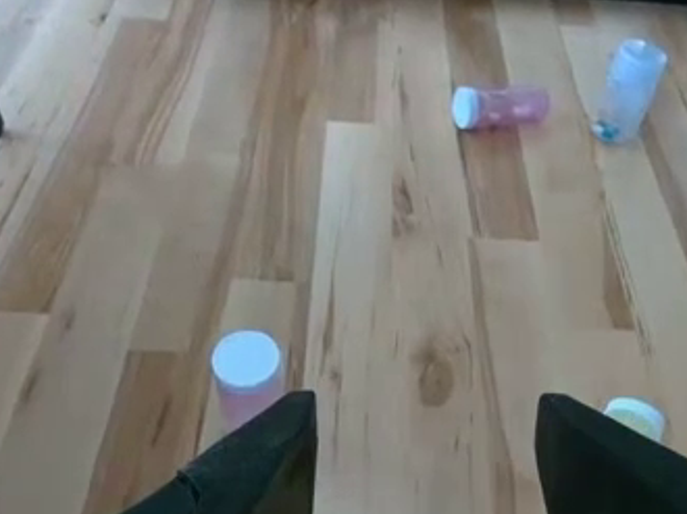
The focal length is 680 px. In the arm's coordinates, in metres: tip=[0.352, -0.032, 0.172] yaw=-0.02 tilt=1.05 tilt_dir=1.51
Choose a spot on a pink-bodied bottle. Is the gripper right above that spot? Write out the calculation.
Pink-bodied bottle: pixel (244, 371)
Spot straight below the gripper: below the picture
Gap right in the picture ≈ -0.054 m
Gap up in the picture ≈ 0.092 m
Picture right, in the arm's axes = (cos(yaw), sin(yaw)) = (cos(-0.02), sin(-0.02)) = (1.000, -0.020)
Picture up, in the arm's axes = (-sin(yaw), cos(yaw)) = (0.020, 1.000)
Move = gap right * picture right + gap up * picture up = -0.054 * (1.000, -0.020) + 0.092 * (0.020, 1.000) = (-0.052, 0.093) m
New position = tip + move = (0.352, -0.032) + (-0.052, 0.093) = (0.300, 0.061) m
Length of the move = sqrt((-0.052)^2 + 0.093^2) = 0.107 m
Lined up (within 0.02 m)? 0.107 >= 0.02, so no
